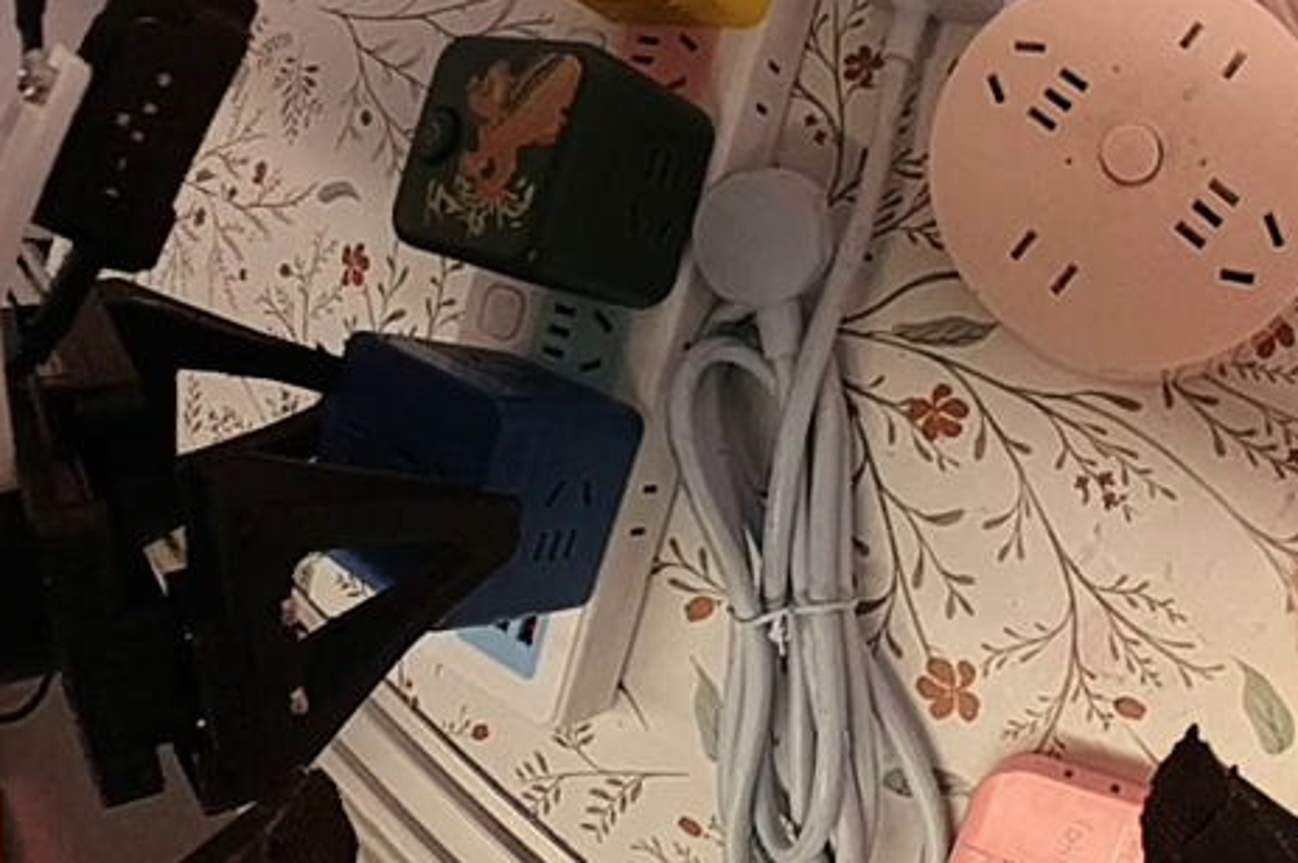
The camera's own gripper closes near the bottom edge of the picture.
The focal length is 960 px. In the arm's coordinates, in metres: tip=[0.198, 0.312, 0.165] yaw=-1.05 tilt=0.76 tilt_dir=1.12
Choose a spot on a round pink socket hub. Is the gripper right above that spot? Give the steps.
Round pink socket hub: at (1136, 166)
Where the gripper would land: (1042, 632)
Error right in the picture ≈ 0.034 m
Error up in the picture ≈ 0.108 m
Picture right, in the arm's axes = (cos(yaw), sin(yaw)) = (cos(-1.05), sin(-1.05)) = (0.498, -0.867)
Picture up, in the arm's axes = (-sin(yaw), cos(yaw)) = (0.867, 0.498)
Move = error right * picture right + error up * picture up = 0.034 * (0.498, -0.867) + 0.108 * (0.867, 0.498) = (0.111, 0.024) m
Goal = tip + move = (0.198, 0.312) + (0.111, 0.024) = (0.309, 0.336) m
Length of the move = sqrt(0.111^2 + 0.024^2) = 0.114 m
Lined up (within 0.02 m)? 0.114 >= 0.02, so no
